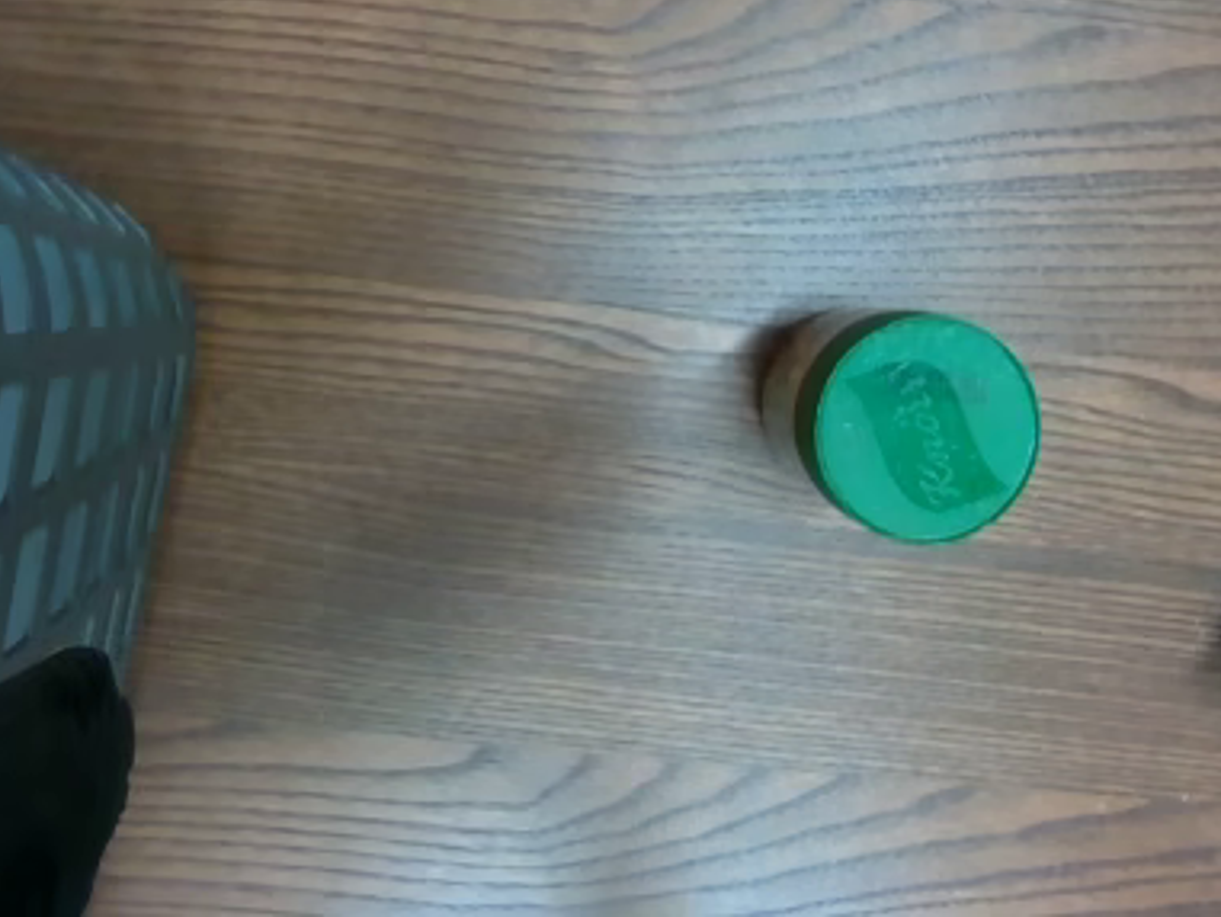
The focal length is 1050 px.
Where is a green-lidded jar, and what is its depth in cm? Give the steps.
Pixel: (898, 392)
Edges: (852, 518), (953, 318)
Apparent size = √((953 − 852)² + (518 − 318)²) = 224 px
Physical size ≈ 6.3 cm
Distance = focal length × physical size ÷ apparent size = 1050 × 6.3 ÷ 224 = 29.5 cm
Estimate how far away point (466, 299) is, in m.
0.368
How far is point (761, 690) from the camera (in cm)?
38.0
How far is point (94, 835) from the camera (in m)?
0.091
